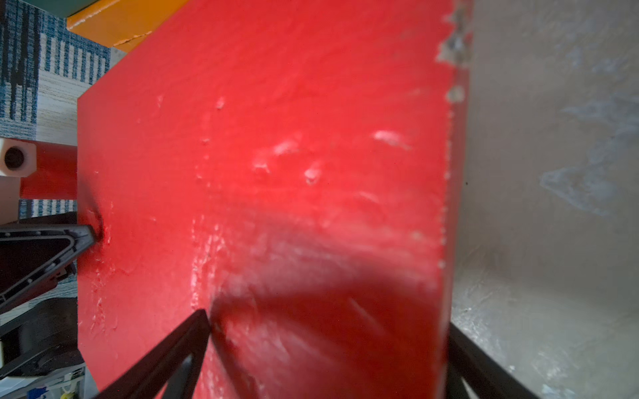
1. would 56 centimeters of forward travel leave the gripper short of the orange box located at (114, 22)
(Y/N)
N
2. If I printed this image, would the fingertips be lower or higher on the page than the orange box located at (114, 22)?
lower
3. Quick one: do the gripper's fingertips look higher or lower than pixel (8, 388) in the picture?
higher
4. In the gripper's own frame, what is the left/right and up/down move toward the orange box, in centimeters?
left 23.7 centimeters / up 14.2 centimeters
